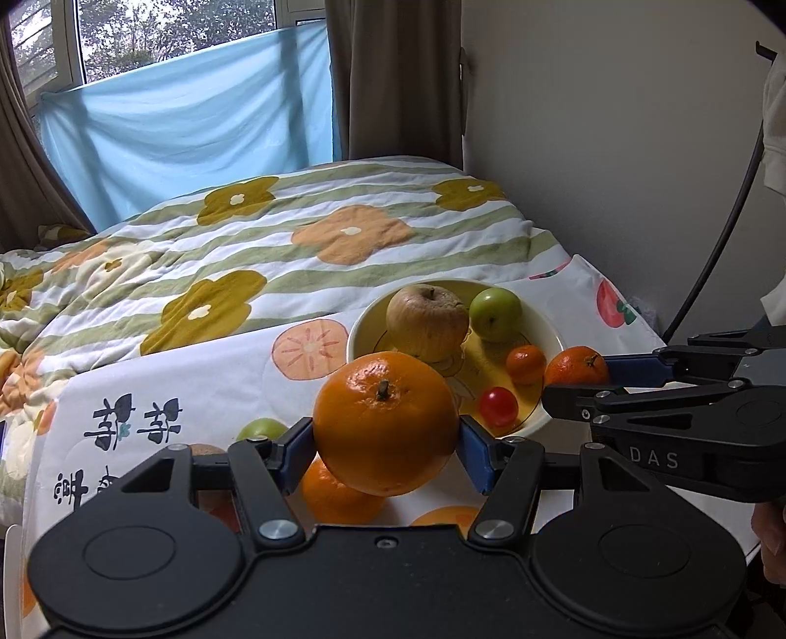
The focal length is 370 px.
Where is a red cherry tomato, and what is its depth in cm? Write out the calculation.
Location: (499, 407)
Edge pixels: (483, 417), (514, 396)
Apparent size = √((514 − 483)² + (417 − 396)²) = 37 px
Actual size ≈ 3.0 cm
Distance from the camera = focal length × actual size / apparent size = 370 × 3.0 / 37 = 30.0 cm
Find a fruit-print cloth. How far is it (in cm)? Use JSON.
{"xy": [221, 389], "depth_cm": 33.5}
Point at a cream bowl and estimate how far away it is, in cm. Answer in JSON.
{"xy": [361, 328], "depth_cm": 34.3}
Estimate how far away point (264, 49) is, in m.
1.050
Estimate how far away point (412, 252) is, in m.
0.825
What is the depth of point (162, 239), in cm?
94.4
